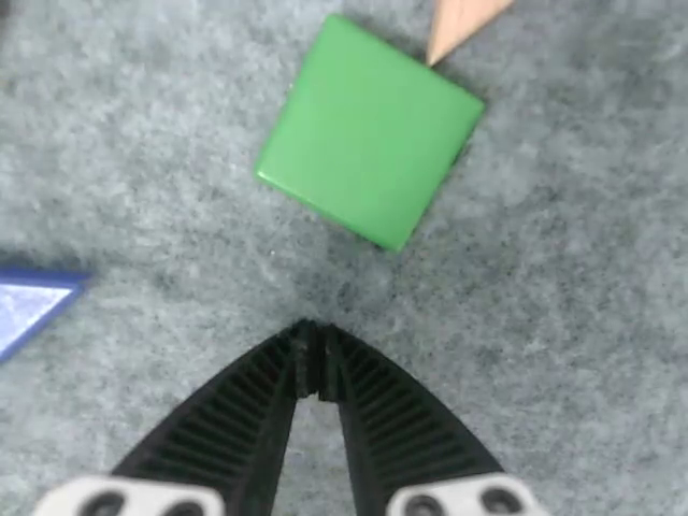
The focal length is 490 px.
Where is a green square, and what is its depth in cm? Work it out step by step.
Pixel: (371, 129)
Edges: (320, 212), (409, 57)
Size in the image = √((409 − 320)² + (212 − 57)²) = 179 px
Real size ≈ 3.4 cm
Depth = focal length × real size ÷ size in the image = 490 × 3.4 ÷ 179 = 9.3 cm
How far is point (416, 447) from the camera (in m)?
0.085
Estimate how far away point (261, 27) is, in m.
0.099
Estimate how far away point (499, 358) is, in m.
0.119
